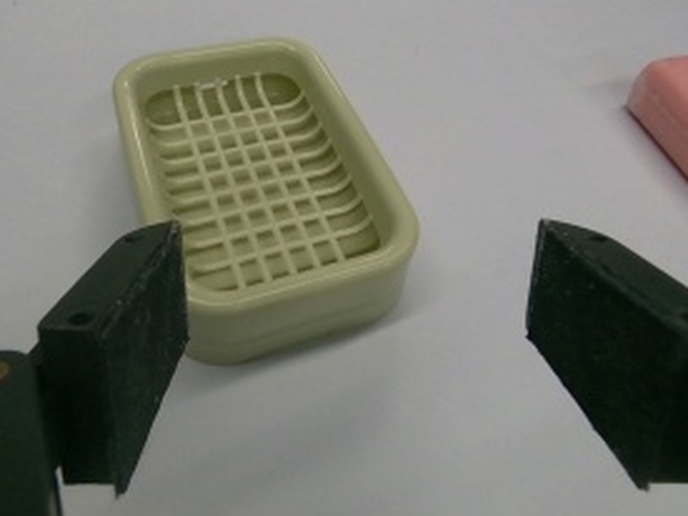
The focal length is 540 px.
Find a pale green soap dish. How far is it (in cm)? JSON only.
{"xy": [256, 161], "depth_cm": 21.5}
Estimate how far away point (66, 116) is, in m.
0.235
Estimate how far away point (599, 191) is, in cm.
23.4
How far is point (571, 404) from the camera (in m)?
0.174
